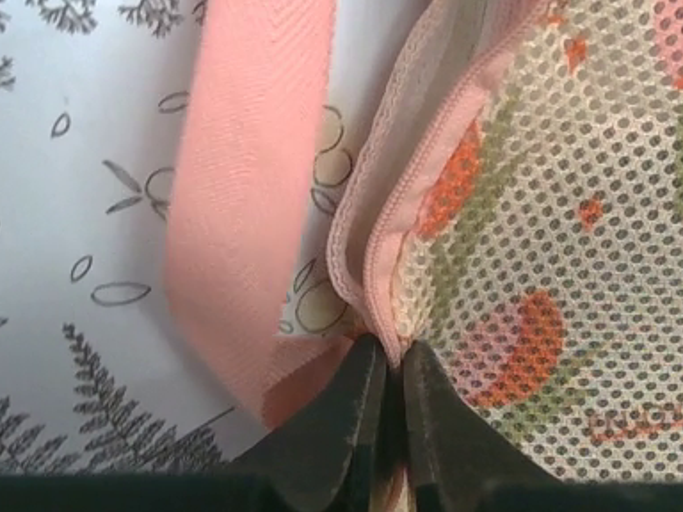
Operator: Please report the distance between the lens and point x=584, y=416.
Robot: 149 mm
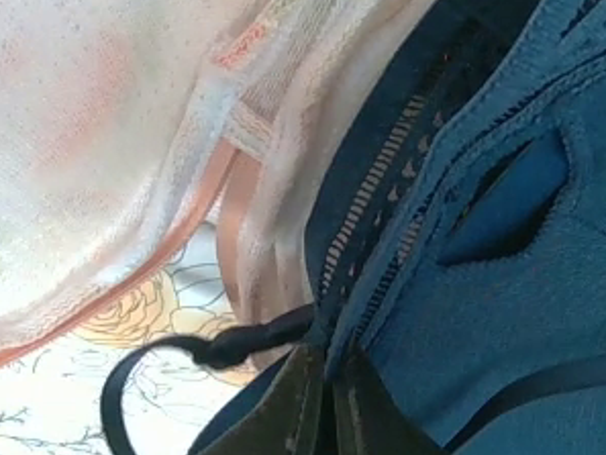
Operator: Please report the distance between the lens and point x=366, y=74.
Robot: 153 mm
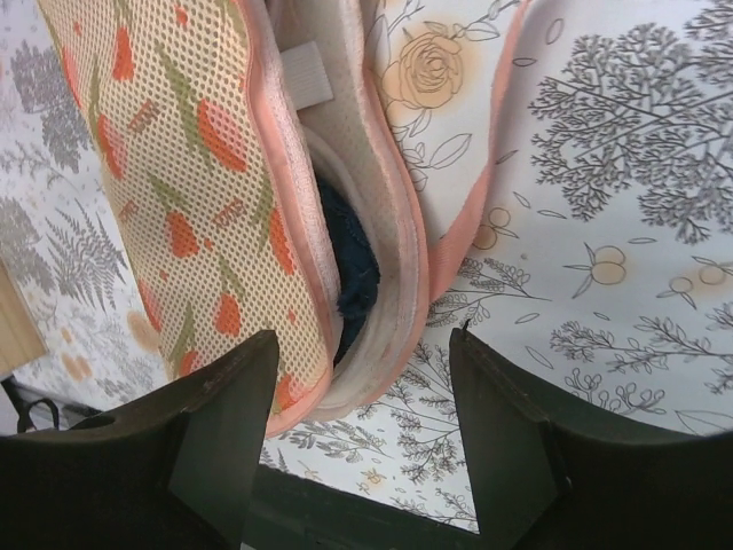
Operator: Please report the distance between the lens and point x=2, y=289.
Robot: 500 mm
